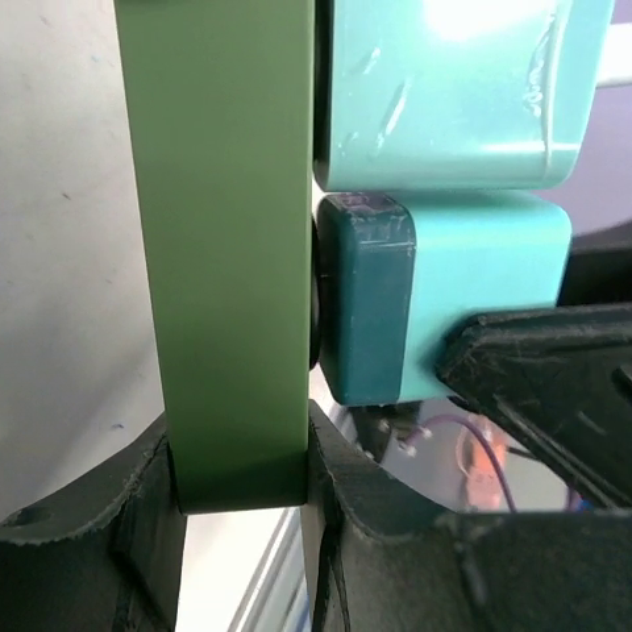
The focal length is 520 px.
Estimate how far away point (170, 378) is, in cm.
9.4
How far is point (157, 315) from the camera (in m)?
0.09
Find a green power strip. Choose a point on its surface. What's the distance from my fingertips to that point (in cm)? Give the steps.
Where the fingertips would meet: at (247, 405), depth ≈ 14.8 cm
Green power strip: at (219, 71), depth ≈ 7.2 cm
Ahead = object depth - fingertip depth = 7.2 - 14.8 = -7.6 cm
Right of the fingertips ≈ 0.0 cm
Down from the fingertips ≈ -5.9 cm
Distance = √(ahead² + right² + down²) = √((-7.6)² + 0.0² + (-5.9)²) = 9.6 cm
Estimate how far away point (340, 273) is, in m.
0.09
